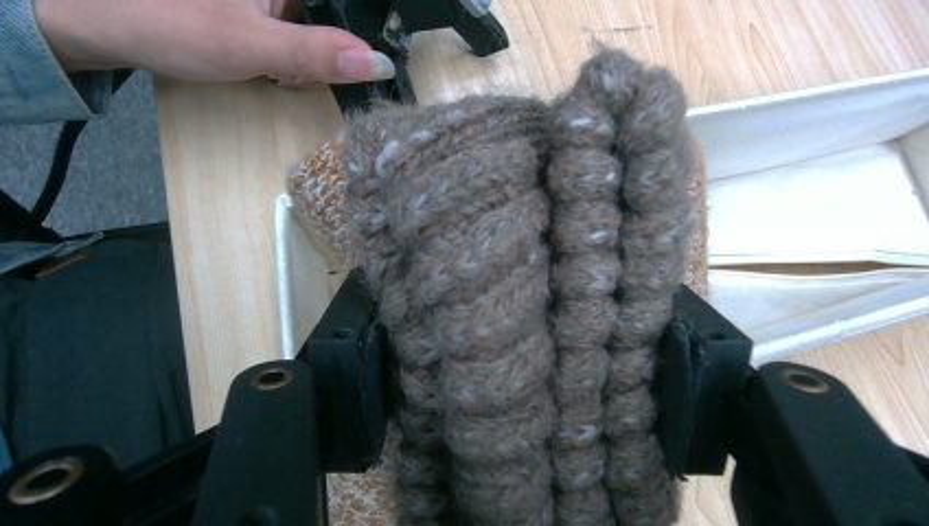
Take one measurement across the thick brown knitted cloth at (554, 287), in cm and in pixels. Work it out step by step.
Physical size ≈ 5.0 cm
Endpoints: (373, 291), (675, 286)
Size in the image = sqrt((675 - 373)^2 + (291 - 286)^2) = 302 px
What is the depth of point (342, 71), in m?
0.211
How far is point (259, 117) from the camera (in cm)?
29.2
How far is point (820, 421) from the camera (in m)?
0.058
